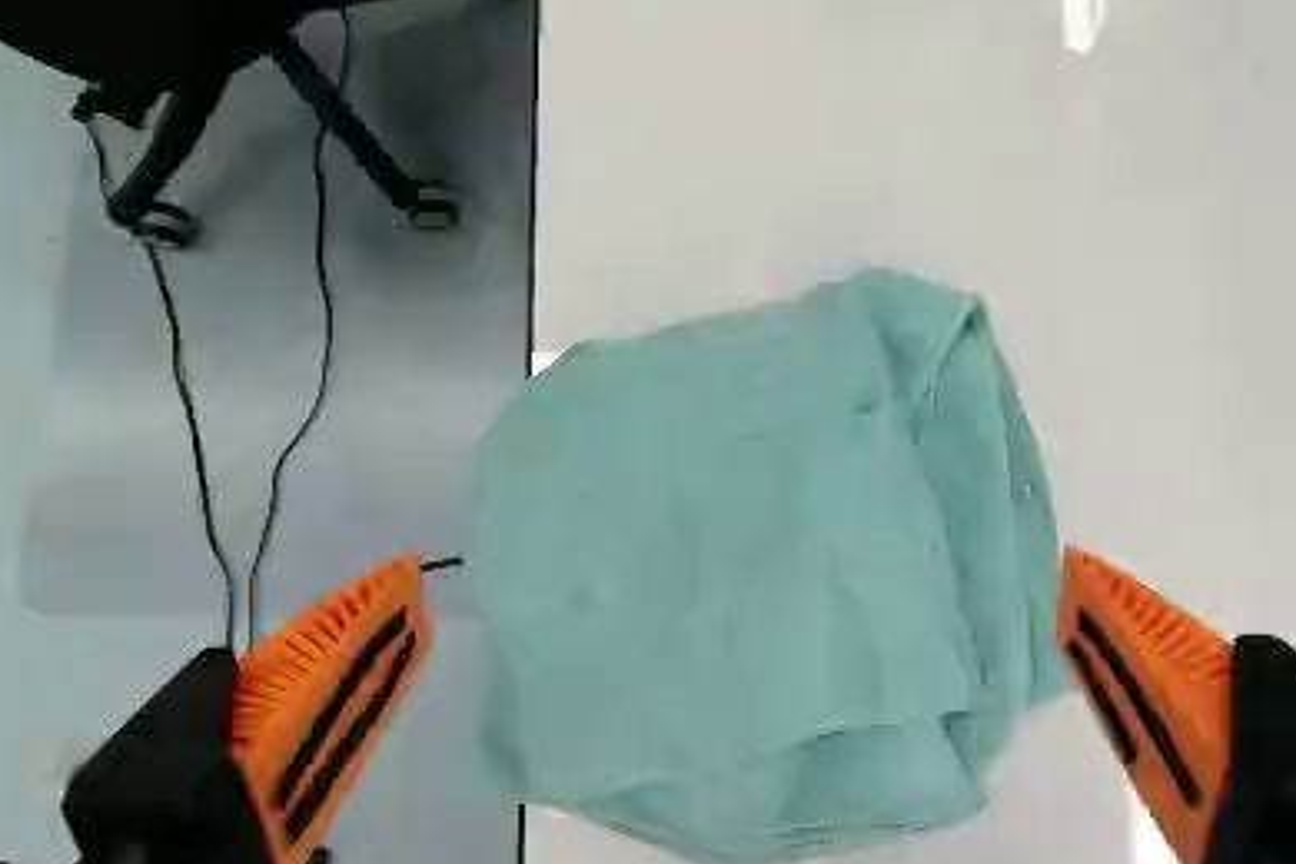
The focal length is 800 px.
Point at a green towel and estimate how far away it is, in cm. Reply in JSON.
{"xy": [765, 549], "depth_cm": 29.7}
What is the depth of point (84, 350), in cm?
113.5
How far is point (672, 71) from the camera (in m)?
0.35
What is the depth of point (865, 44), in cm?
35.7
